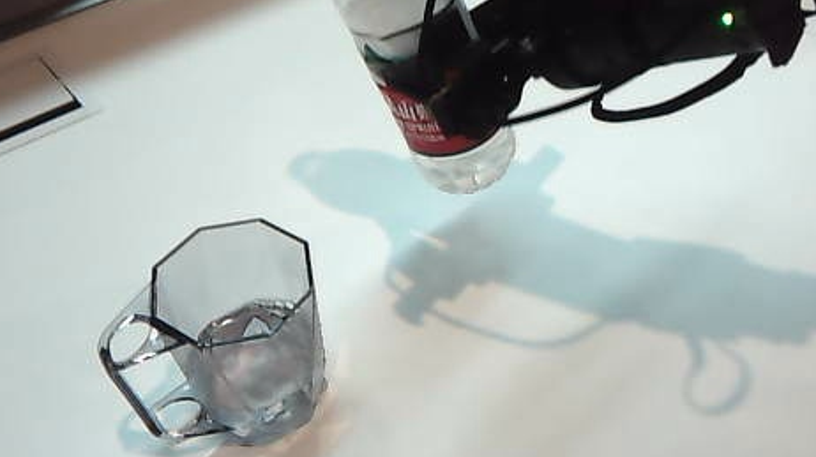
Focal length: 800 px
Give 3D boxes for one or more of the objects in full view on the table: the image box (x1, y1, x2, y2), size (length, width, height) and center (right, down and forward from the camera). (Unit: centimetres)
- clear glass mug: [99, 219, 325, 445]; [14.7, 8.6, 10.2]; [-11.6, 6.1, 42.8] cm

